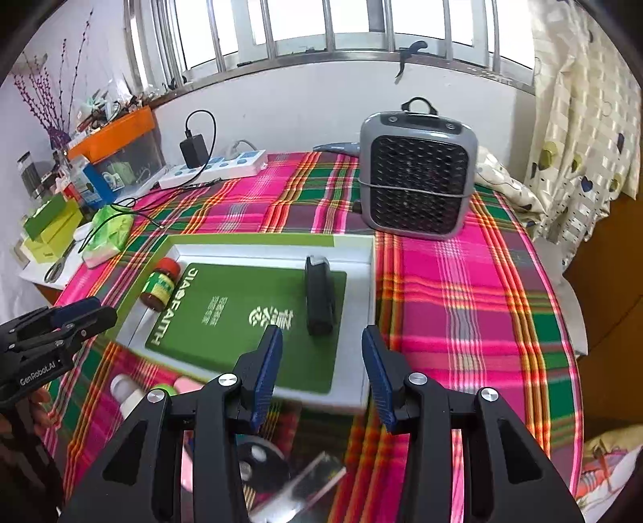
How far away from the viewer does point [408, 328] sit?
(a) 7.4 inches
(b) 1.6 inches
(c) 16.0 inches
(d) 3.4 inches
a
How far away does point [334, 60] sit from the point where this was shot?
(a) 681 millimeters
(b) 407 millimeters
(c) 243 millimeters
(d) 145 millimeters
b
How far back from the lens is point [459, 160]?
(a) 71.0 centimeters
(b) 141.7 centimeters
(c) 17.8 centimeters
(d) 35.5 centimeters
c
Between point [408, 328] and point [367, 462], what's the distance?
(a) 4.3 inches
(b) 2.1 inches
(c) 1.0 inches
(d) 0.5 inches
a
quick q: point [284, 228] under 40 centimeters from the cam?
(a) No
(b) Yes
b
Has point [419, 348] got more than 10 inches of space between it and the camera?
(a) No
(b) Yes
a
